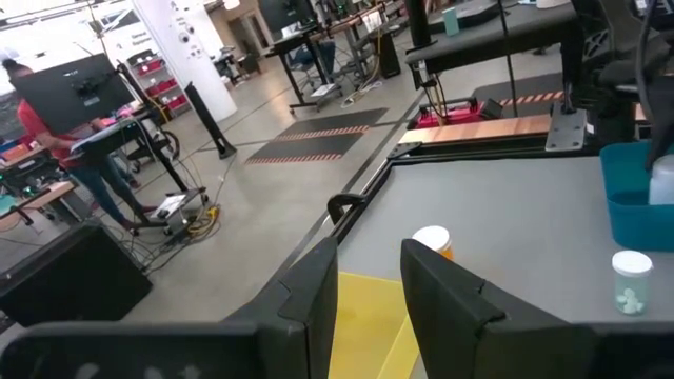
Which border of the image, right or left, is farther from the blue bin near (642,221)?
left
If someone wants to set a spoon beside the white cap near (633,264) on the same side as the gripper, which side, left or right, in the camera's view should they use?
left
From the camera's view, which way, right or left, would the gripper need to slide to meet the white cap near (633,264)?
right
